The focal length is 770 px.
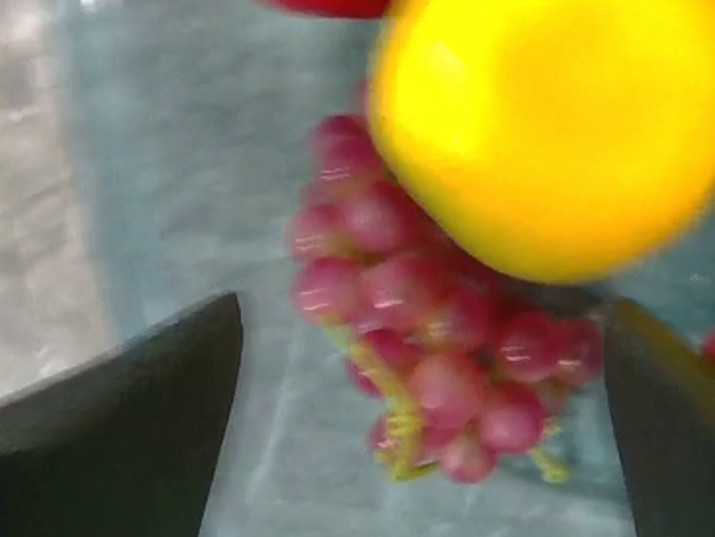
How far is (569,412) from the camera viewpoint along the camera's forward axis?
9.19 inches

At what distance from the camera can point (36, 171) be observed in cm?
31.5

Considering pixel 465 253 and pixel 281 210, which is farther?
pixel 281 210

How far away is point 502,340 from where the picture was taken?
193 millimetres

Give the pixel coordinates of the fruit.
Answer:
(557, 89)

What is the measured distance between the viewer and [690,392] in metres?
0.092

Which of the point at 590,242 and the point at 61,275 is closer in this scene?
the point at 590,242

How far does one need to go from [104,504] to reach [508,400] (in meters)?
0.120

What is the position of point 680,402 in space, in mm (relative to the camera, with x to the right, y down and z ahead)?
(41, 17, 95)

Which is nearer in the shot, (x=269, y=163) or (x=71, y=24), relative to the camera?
(x=269, y=163)

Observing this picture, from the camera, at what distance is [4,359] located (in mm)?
360

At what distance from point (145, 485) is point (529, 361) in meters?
0.111

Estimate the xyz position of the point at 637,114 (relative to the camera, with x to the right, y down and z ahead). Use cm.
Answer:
(5.0, -2.8, 13.3)

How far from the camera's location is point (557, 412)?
0.205m

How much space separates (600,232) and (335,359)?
5.75 inches

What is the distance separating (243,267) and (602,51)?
0.173 metres

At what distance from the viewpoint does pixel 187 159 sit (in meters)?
0.276

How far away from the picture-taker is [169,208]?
0.940 feet
